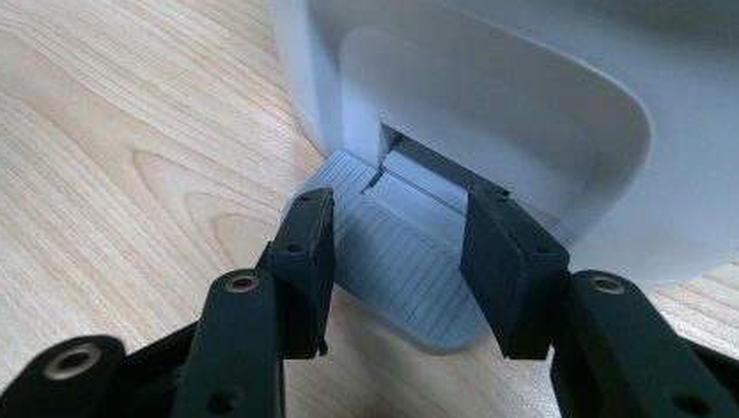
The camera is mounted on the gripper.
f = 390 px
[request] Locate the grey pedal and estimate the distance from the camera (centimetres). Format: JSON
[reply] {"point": [401, 263], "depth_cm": 11.4}
